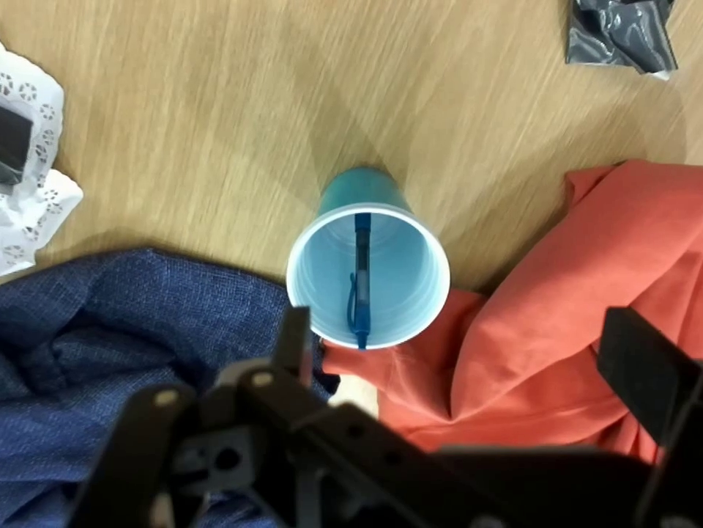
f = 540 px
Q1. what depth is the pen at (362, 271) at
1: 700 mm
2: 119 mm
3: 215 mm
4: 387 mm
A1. 4: 387 mm

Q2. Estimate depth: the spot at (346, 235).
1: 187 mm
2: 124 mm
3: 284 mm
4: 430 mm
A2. 4: 430 mm

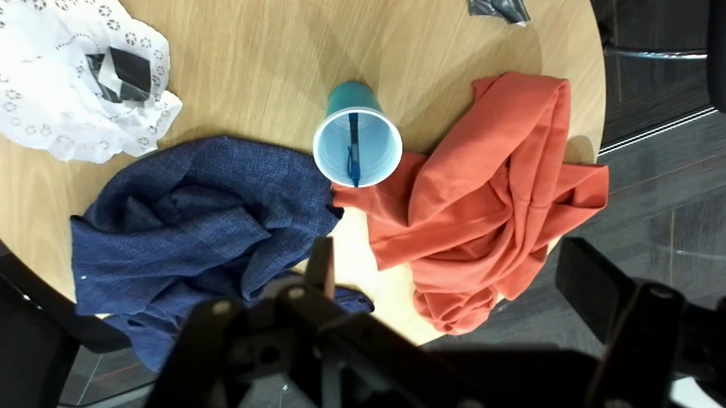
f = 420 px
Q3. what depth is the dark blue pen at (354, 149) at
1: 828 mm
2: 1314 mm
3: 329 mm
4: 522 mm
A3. 4: 522 mm

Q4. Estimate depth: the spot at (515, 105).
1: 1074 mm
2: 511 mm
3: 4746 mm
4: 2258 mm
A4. 2: 511 mm

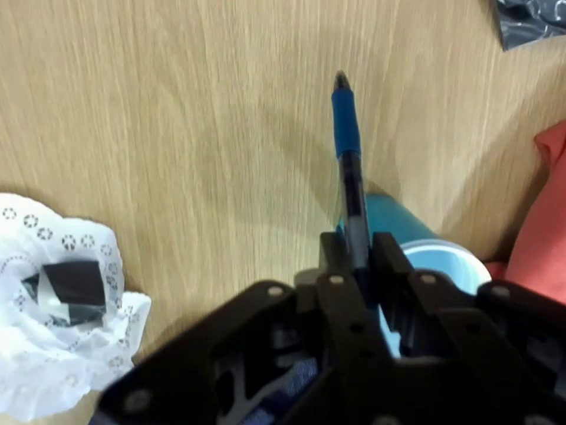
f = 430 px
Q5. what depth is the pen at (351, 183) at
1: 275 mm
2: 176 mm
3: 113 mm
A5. 2: 176 mm

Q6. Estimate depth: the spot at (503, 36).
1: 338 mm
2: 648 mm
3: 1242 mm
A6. 1: 338 mm

